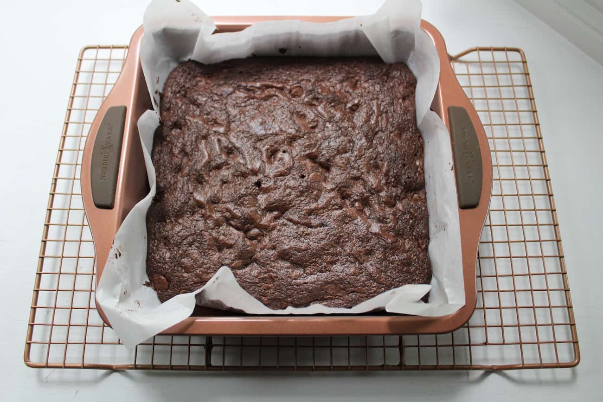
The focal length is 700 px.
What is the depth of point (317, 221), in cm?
54.5
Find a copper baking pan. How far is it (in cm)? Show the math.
Pixel: (253, 323)
Endpoints: (81, 173), (482, 224)
Span in the image = sqrt((482 - 81)^2 + (224 - 173)^2) = 404 px
True span: about 30.8 cm
Depth = focal length * true span / span in the image = 700 * 30.8 / 404 = 53.4 cm
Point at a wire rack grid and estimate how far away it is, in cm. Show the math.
Pixel: (502, 260)
Endpoints: (37, 277), (561, 243)
Span in the image = sqrt((561 - 37)^2 + (277 - 243)^2) = 525 px
True span: about 43.8 cm
Depth = focal length * true span / span in the image = 700 * 43.8 / 525 = 58.4 cm
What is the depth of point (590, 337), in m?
0.580
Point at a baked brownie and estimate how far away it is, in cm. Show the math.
Pixel: (289, 180)
Endpoints: (158, 178), (424, 182)
Span in the image = sqrt((424 - 158)^2 + (182 - 178)^2) = 266 px
True span: about 21.1 cm
Depth = focal length * true span / span in the image = 700 * 21.1 / 266 = 55.5 cm
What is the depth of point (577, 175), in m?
0.626
